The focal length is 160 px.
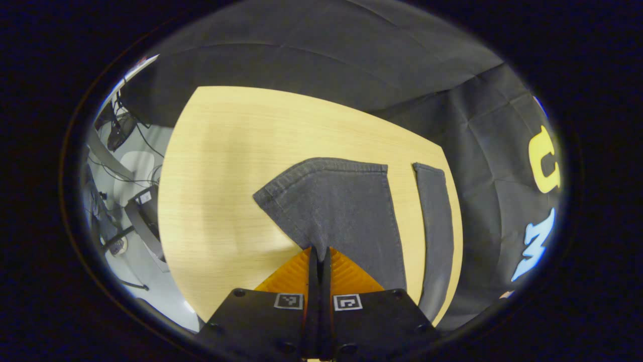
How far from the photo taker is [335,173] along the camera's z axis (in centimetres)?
23.2

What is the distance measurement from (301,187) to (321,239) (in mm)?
76

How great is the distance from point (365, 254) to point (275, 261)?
125mm

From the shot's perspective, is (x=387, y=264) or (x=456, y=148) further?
(x=456, y=148)

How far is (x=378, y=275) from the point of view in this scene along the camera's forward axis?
19.2cm

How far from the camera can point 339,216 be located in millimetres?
207

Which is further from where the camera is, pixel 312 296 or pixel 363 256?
pixel 363 256

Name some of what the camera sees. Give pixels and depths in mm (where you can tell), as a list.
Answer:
- dark grey jeans [346,216]: 213 mm
- wooden table [226,166]

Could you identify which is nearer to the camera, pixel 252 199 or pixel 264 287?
pixel 264 287

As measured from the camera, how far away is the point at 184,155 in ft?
0.465

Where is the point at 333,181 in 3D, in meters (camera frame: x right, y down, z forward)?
(0.019, -0.004, 0.226)

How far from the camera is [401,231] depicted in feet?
0.847

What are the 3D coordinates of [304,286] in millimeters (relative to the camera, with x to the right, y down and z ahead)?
(-10, 70, 78)

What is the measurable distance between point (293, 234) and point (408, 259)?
0.234m

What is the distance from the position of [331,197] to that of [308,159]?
0.226ft

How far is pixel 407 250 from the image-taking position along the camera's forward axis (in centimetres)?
25.2

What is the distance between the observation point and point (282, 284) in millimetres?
78

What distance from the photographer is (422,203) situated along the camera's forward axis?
309 millimetres
